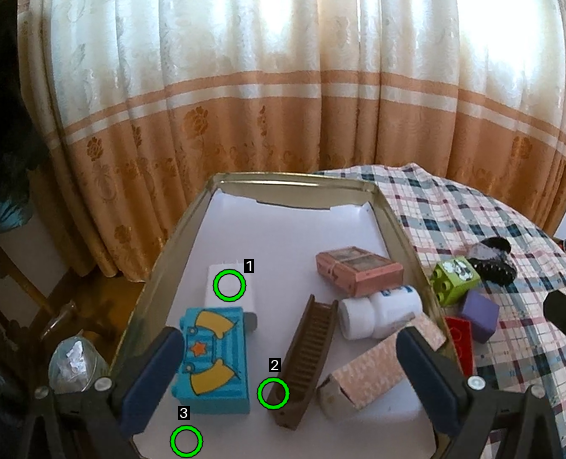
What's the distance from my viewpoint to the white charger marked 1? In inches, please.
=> 7.3 inches
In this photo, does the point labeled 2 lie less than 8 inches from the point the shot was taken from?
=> yes
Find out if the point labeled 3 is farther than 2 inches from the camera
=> yes
